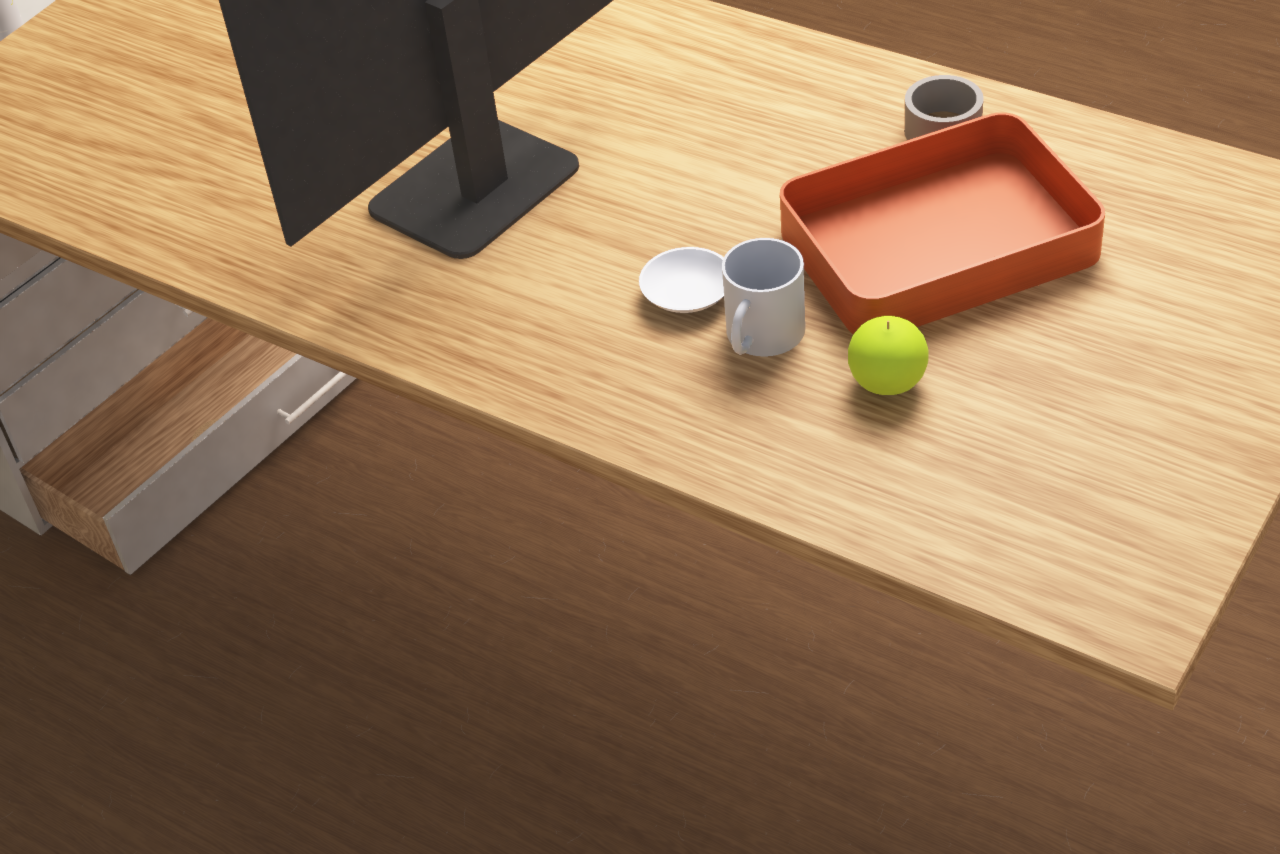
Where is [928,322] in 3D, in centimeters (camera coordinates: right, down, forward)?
(31.1, -11.3, 214.0)

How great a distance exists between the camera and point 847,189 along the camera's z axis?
2.277 meters

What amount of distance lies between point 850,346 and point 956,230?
273mm

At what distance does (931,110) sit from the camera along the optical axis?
7.855ft

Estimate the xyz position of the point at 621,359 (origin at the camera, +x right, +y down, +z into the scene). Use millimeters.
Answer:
(-20, -73, 2142)

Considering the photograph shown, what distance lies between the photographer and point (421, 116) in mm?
2229

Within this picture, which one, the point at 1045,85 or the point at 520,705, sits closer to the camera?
the point at 520,705

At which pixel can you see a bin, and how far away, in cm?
(941, 222), 225.0 cm

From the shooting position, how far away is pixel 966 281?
2.120 meters

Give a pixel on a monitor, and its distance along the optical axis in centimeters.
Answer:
(391, 99), 217.7 centimeters

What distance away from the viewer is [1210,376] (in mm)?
2050

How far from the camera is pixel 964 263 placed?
2.198 m

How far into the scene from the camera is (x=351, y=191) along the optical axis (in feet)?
7.178

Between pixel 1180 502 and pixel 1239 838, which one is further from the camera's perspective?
pixel 1239 838

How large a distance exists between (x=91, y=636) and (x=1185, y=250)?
178.0 cm

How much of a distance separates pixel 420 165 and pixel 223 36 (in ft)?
1.415

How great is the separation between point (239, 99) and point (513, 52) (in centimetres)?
42.8

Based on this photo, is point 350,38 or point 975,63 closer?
point 350,38

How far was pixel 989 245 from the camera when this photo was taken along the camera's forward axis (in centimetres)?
221.6
